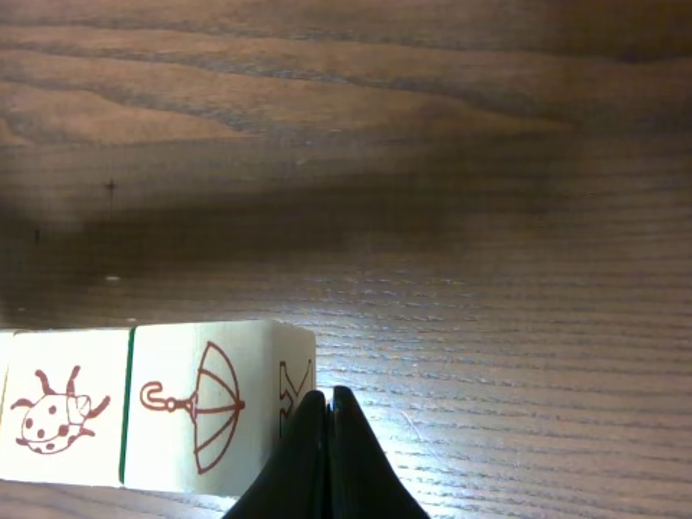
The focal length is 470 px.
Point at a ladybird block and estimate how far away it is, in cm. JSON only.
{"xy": [61, 433], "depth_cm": 9.0}
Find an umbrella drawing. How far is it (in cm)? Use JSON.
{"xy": [214, 404], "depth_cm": 8.3}
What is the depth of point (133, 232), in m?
0.18
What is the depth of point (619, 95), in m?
0.14
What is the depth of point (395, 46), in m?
0.16
